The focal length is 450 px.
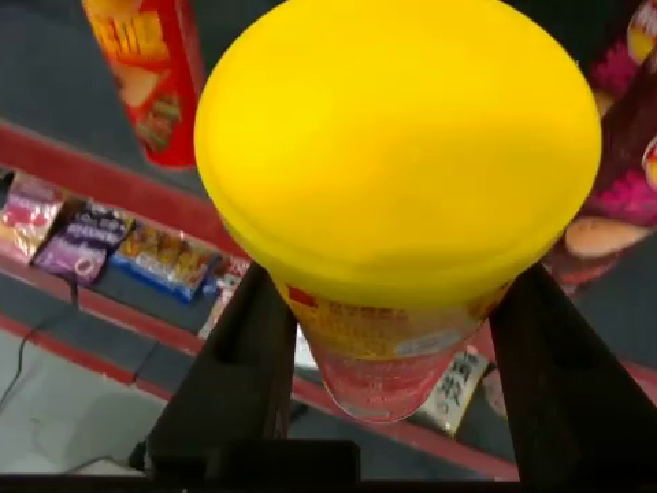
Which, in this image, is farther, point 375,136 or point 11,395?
point 11,395

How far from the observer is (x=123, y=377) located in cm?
114.9

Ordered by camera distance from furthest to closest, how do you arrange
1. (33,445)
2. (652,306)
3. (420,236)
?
1. (33,445)
2. (652,306)
3. (420,236)

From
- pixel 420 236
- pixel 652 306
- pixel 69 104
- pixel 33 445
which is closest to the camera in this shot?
pixel 420 236

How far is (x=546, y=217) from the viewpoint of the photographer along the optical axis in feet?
0.214

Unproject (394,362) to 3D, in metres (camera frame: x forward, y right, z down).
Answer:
(0.101, 0.015, 0.026)

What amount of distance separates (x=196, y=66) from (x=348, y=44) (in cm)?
28.9

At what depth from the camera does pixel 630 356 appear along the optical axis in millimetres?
329

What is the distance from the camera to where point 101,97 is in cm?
45.3

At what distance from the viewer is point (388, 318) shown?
7.5cm

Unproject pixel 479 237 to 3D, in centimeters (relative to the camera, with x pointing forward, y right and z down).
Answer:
(6.5, 2.2, -0.1)

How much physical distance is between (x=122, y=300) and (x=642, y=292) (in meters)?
0.739

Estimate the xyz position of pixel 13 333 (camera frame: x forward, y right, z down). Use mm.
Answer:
(1232, -808, 224)

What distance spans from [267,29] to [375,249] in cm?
4.7

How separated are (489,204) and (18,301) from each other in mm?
1425

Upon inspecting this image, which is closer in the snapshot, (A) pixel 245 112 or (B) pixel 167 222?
(A) pixel 245 112

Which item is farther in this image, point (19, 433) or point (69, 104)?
point (19, 433)

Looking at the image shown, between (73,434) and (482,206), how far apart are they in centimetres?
136.0

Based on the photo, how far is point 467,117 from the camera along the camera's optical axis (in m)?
0.073

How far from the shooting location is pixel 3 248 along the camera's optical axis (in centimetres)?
83.5

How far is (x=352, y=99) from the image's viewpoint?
2.98 inches

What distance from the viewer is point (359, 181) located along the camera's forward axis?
6.9cm

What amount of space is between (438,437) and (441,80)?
28.20 inches
